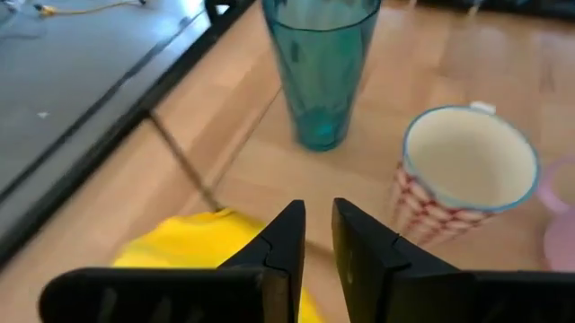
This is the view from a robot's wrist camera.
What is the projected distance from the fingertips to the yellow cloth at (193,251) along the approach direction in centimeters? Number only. 16.5
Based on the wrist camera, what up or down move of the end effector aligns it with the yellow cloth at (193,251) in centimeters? 14.0 down
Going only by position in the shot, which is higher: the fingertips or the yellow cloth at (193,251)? the fingertips
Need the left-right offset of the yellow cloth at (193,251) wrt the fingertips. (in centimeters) 11.5 left
